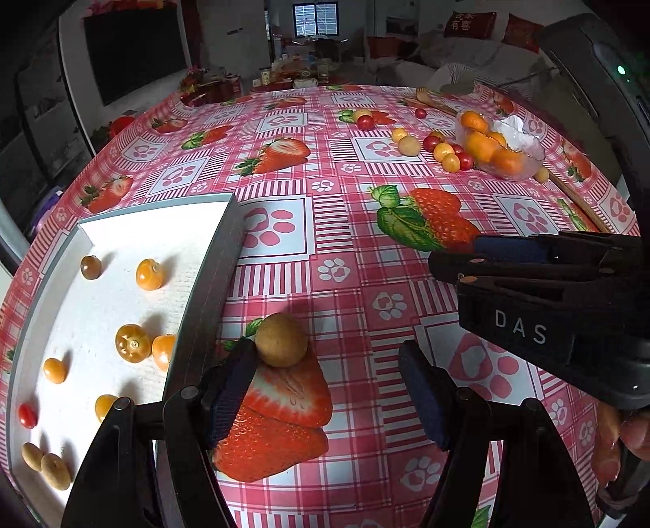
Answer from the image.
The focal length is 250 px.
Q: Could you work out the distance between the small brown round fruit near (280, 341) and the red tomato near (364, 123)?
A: approx. 29.3 cm
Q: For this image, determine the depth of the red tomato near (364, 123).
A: approx. 27.8 cm
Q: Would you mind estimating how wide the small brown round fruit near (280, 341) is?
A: approx. 2.3 cm
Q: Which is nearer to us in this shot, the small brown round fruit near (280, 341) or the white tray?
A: the small brown round fruit
